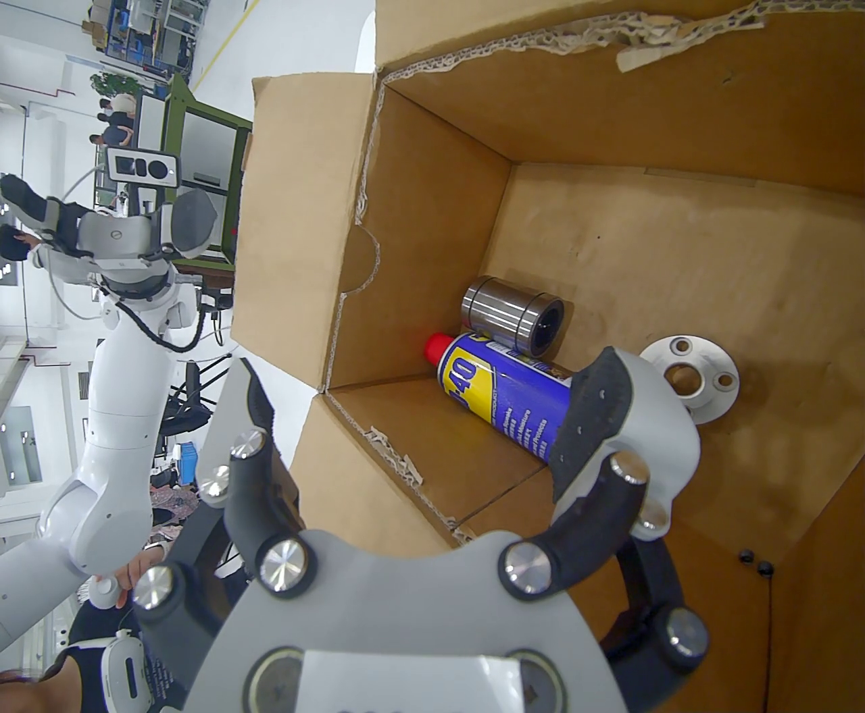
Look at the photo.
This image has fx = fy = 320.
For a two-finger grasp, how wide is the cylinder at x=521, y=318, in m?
0.05

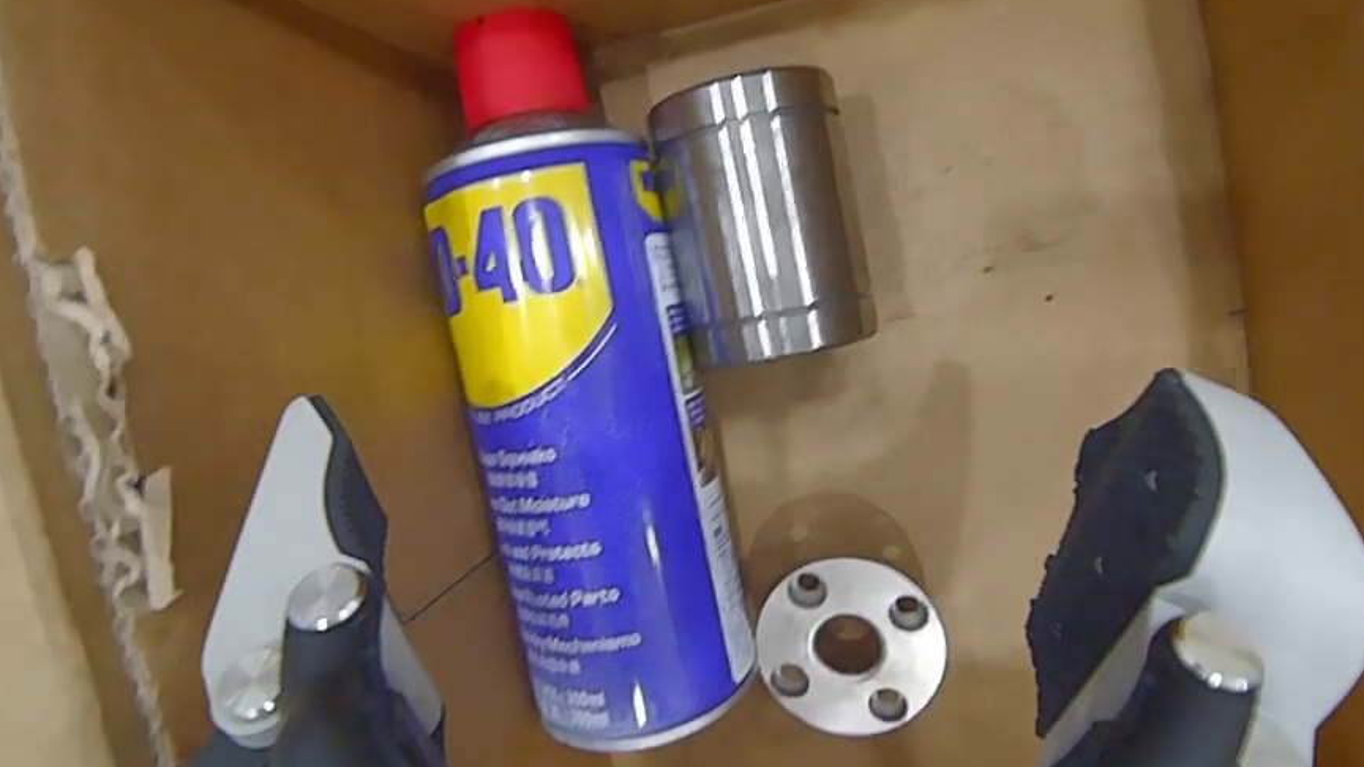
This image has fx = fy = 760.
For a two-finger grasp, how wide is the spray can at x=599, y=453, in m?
0.06

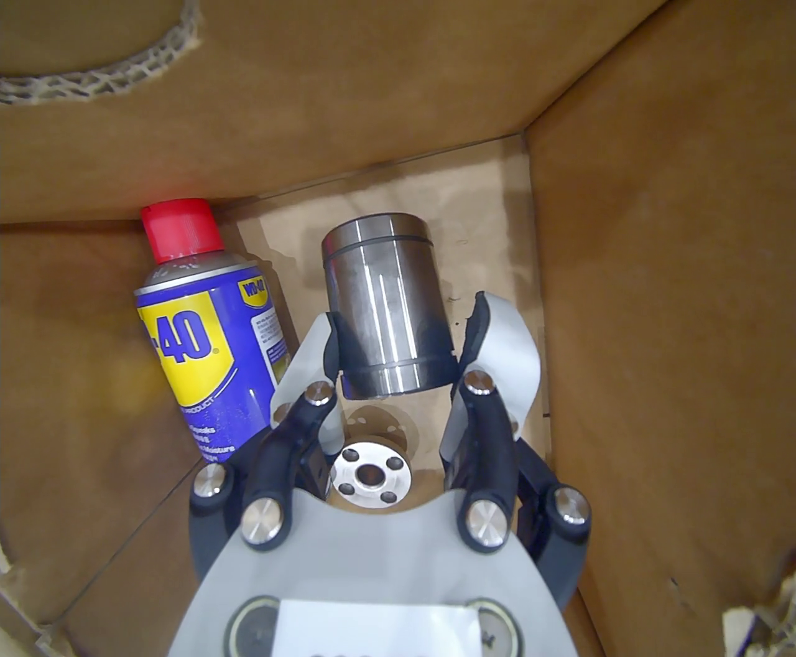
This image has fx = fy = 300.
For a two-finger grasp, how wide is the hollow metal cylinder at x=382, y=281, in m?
0.04

